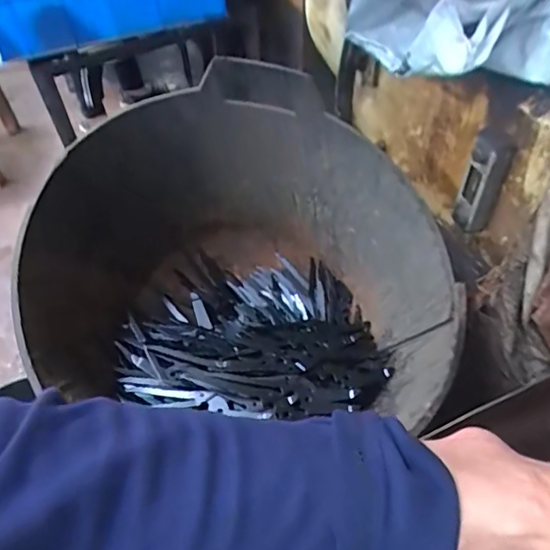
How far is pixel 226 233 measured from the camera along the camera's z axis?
0.718 metres

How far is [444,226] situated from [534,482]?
44.2 centimetres

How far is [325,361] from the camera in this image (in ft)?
1.777

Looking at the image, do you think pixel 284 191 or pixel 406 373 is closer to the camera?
pixel 406 373

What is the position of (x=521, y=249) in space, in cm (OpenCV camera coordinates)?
(21.1, -2.2, 44.0)

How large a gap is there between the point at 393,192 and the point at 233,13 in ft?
2.938

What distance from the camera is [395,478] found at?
0.204 metres

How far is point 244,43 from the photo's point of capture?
4.404 feet

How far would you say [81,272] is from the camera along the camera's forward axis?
1.901 feet

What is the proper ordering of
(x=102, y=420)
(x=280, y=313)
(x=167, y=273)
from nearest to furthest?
(x=102, y=420) → (x=280, y=313) → (x=167, y=273)

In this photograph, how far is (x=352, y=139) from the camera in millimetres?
535

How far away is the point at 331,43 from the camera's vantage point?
776 millimetres

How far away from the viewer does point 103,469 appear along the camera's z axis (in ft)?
0.603

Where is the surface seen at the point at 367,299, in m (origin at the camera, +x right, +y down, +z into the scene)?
(0.113, 0.029, 0.624)

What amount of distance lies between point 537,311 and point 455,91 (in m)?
0.235

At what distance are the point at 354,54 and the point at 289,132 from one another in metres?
0.133

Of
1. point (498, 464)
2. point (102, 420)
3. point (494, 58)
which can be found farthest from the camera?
point (494, 58)

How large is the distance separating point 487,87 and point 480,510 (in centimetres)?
40.2

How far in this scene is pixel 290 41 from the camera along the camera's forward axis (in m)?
1.476

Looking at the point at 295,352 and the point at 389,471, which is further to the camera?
the point at 295,352

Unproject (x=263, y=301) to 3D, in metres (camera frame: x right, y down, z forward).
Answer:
(-0.015, 0.034, 0.665)

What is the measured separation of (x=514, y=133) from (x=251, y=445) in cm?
39.1
